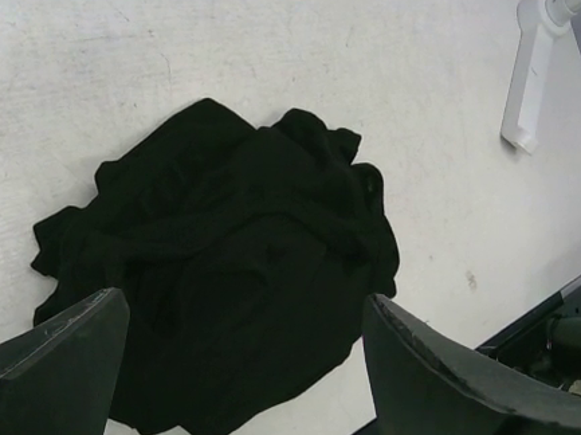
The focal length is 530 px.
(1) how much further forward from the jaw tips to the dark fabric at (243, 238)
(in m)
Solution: 0.104 metres
